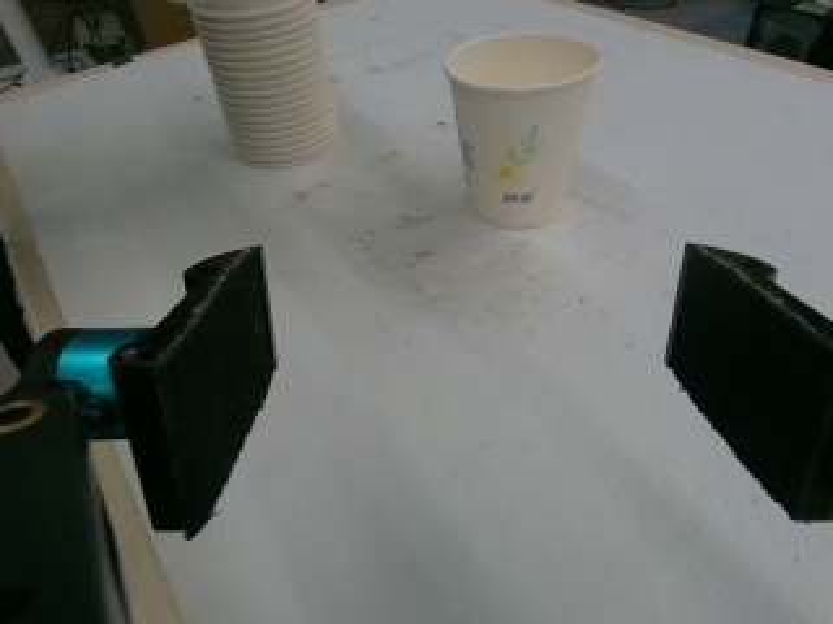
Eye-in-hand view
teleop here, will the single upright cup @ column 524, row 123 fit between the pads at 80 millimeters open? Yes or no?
yes
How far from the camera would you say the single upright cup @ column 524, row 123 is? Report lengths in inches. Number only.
10.1
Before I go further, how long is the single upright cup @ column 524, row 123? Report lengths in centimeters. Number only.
9.9
